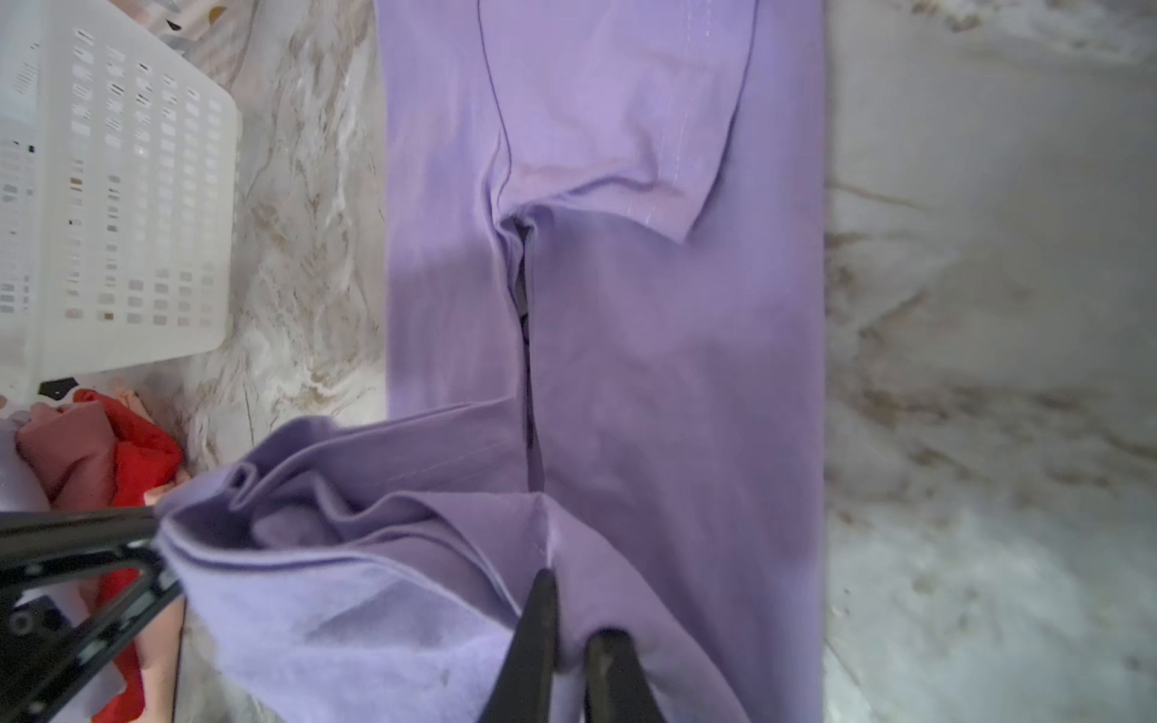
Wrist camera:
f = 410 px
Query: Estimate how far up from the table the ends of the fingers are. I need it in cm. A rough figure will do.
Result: The tips are 6 cm up.
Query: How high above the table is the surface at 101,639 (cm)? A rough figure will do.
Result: It's 11 cm up.
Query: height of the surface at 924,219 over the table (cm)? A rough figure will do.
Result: It's 0 cm up.
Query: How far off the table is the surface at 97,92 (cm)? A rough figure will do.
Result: It's 8 cm up.
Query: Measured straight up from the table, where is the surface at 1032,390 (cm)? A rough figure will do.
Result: Its height is 0 cm.
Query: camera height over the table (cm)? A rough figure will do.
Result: It's 14 cm up.
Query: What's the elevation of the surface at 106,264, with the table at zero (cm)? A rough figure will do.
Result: It's 8 cm up.
